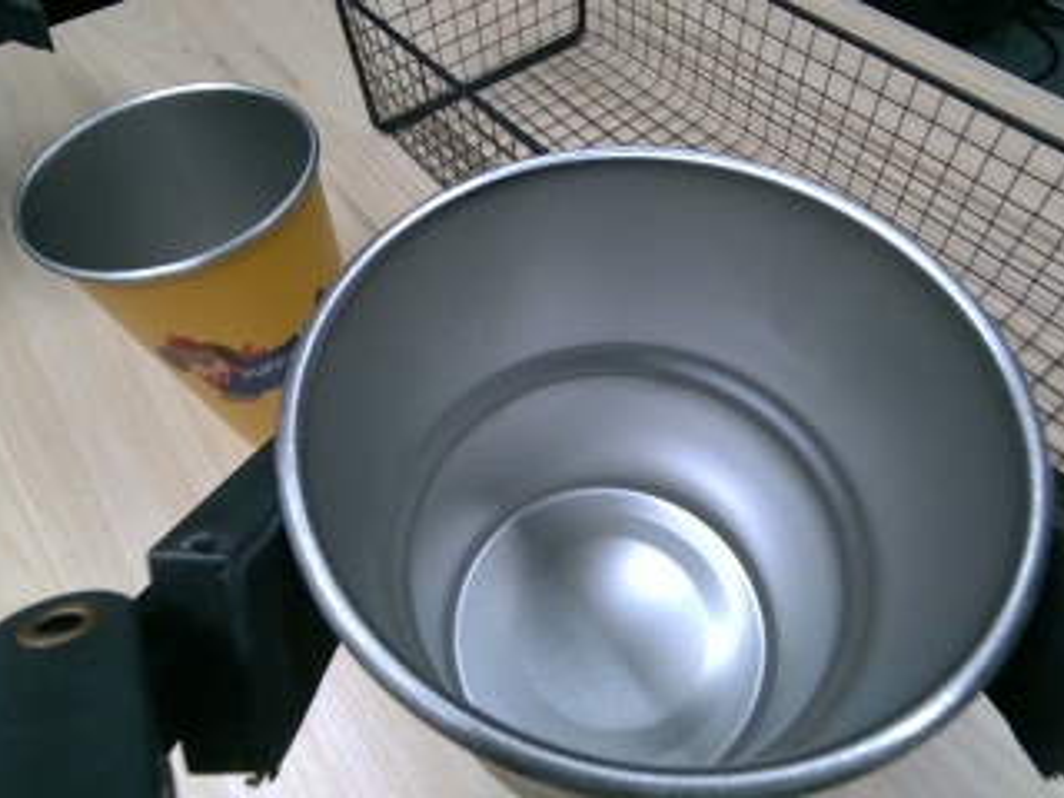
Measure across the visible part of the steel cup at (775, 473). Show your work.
Physical size ≈ 7.1 cm
Opposite edges: (280, 473), (1049, 473)
Apparent size = 1049 - 280 = 769 px
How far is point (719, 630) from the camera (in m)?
0.113
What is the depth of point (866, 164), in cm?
36.1
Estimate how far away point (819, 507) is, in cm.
9.9
